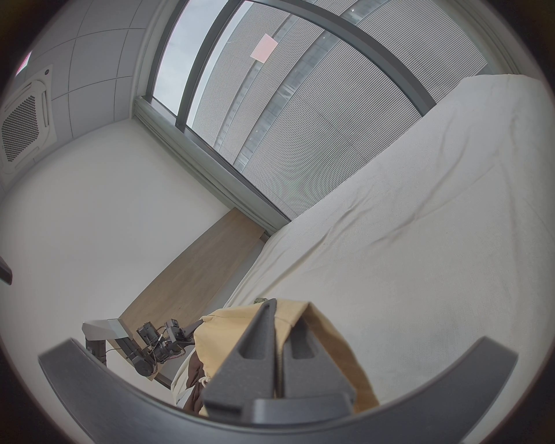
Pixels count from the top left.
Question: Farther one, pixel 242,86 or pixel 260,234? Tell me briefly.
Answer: Pixel 260,234.

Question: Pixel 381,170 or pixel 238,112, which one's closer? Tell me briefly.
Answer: Closer: pixel 381,170

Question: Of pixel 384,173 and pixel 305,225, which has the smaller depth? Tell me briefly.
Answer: It's pixel 384,173.

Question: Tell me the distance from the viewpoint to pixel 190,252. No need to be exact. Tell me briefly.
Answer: It's about 1.03 m away.

